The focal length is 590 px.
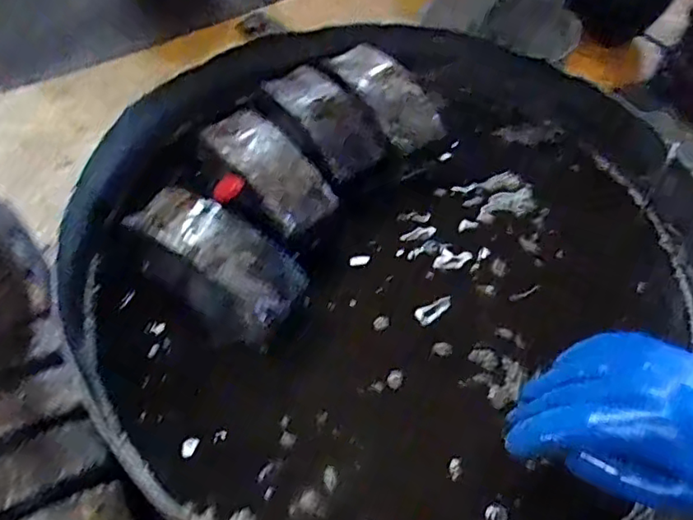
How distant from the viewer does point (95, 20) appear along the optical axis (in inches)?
58.24

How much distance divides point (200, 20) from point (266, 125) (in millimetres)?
1138

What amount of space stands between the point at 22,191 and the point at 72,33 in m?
0.569

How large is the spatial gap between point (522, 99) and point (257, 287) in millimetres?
385

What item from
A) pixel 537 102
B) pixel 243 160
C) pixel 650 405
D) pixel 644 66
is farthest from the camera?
pixel 644 66

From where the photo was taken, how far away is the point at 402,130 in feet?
1.992

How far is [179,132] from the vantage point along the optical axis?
2.107ft

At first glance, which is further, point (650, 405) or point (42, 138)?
point (42, 138)

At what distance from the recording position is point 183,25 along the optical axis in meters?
1.557

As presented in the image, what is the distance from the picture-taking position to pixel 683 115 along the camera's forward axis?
50.71 inches

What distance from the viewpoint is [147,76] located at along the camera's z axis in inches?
51.01

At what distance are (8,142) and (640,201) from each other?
42.55 inches

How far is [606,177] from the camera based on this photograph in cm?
64.7

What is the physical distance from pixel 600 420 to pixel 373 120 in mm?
352

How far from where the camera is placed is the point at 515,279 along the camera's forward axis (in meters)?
0.574

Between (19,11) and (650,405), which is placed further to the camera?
(19,11)

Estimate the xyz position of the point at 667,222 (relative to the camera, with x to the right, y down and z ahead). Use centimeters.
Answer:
(31.8, -3.7, 58.2)

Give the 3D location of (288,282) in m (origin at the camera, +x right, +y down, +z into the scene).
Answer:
(-0.049, 0.019, 0.501)

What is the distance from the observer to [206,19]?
154.7cm

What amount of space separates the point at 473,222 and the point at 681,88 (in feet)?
3.521

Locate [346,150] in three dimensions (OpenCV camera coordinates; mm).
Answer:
(0, -111, 601)

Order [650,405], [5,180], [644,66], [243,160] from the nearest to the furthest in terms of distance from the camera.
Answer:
1. [650,405]
2. [243,160]
3. [5,180]
4. [644,66]
